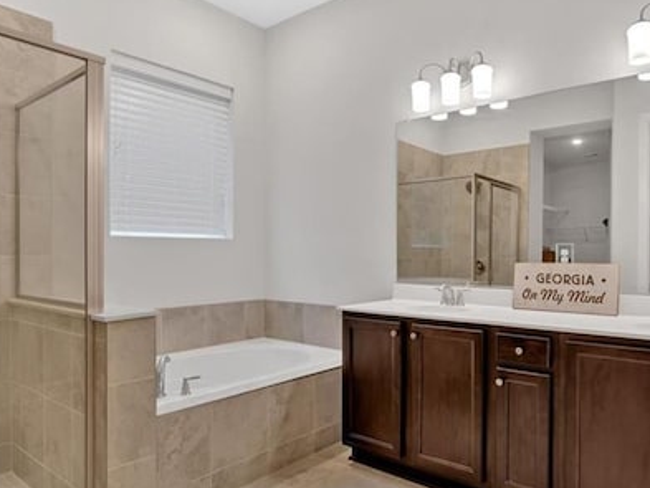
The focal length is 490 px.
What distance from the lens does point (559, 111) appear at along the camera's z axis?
95.4 inches

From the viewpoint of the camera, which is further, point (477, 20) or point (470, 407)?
point (477, 20)

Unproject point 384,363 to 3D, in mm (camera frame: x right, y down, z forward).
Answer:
(320, 626, 2530)

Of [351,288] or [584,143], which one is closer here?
[584,143]

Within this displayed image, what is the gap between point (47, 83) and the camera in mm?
2368

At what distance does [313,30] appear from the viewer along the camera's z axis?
365 centimetres

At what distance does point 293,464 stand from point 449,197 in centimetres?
176

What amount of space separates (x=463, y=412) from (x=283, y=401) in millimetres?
1030

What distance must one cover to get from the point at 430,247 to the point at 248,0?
7.08 feet

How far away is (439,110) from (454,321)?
1.37m

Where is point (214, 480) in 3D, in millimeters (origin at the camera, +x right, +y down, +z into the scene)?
(-516, 1137, 2418)

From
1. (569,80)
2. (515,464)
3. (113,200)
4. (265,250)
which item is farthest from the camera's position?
(265,250)

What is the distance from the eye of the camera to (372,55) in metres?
3.28

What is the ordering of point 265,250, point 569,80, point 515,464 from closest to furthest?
point 515,464
point 569,80
point 265,250

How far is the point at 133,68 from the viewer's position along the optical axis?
131 inches

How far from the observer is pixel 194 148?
3.63 metres

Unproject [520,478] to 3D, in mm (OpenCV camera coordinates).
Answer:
(838, 1011, 1972)

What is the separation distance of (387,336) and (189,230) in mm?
1731

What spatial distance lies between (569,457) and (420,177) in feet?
5.85

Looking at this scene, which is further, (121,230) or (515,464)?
(121,230)

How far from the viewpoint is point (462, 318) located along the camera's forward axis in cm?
222

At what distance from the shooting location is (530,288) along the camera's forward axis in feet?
7.97

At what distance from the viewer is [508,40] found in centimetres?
264
